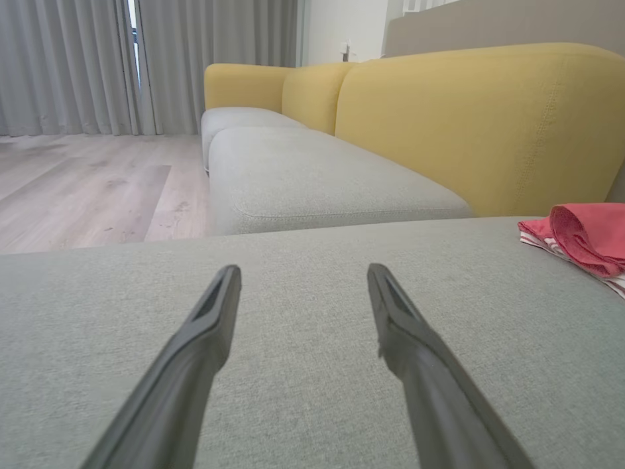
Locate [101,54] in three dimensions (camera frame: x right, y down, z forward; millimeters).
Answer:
(-1931, -1651, 2905)

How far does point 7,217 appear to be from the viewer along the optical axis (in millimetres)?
1259

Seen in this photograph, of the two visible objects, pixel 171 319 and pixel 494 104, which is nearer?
pixel 171 319

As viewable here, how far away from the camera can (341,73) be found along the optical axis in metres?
1.607

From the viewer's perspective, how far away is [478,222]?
1.675ft

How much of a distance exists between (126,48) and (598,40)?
347.8 cm

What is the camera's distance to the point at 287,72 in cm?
259.8

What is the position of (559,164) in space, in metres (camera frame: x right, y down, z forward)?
(0.509, -0.145, 0.677)

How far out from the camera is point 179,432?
2.29 inches

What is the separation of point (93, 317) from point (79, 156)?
2609 mm

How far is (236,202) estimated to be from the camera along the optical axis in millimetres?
643

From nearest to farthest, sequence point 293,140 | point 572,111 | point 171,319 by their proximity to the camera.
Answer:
point 171,319, point 572,111, point 293,140

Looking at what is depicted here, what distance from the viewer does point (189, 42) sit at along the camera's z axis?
3.096m

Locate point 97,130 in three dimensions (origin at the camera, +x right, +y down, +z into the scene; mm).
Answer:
(-2134, -1038, 3150)

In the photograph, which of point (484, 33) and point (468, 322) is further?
point (484, 33)

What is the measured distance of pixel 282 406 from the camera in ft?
0.597

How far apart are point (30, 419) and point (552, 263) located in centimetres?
48.4

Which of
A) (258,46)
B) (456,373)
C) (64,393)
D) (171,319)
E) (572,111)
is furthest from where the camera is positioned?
(258,46)

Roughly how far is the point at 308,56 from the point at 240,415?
10.941ft

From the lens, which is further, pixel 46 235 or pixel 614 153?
pixel 46 235

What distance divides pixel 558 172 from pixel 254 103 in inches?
92.33

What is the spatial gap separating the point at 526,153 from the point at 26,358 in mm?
834

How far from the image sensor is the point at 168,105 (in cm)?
325.4
